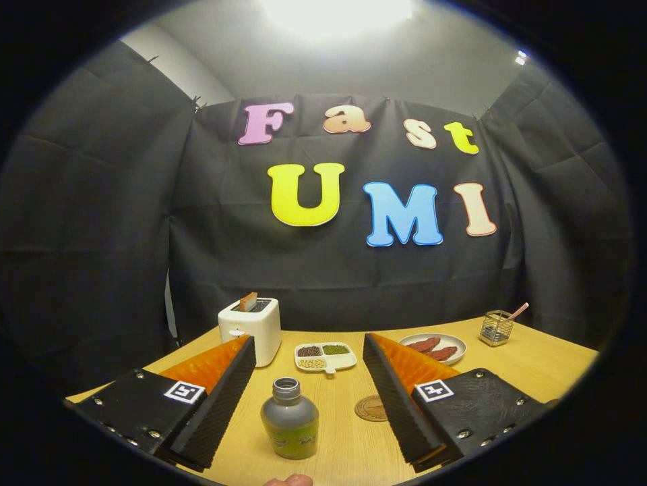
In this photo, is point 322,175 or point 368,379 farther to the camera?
point 322,175

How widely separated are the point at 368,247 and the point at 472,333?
0.51 meters

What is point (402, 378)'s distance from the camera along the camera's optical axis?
0.08 m

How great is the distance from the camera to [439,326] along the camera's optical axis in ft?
2.09

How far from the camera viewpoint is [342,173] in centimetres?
82.5

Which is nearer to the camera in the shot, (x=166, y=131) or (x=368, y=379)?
(x=368, y=379)

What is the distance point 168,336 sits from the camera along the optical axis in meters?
0.65

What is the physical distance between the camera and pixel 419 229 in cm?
80.7

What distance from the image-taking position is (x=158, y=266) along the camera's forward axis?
26.09 inches

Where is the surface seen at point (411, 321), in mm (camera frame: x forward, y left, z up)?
(763, -347, -346)

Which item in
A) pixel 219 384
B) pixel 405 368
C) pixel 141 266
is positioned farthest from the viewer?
pixel 141 266

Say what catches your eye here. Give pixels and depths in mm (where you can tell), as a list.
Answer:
- white toaster (251,329): 397 mm
- bottle (290,420)
- round coaster (370,408): 258 mm
- wire holder (496,328)

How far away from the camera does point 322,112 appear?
852mm

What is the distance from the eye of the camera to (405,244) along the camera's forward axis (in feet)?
2.62

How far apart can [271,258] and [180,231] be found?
40.8cm

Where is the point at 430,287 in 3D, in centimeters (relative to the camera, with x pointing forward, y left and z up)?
(77.9, -42.1, -19.6)

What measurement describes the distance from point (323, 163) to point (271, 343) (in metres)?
0.74

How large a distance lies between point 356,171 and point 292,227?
1.164ft
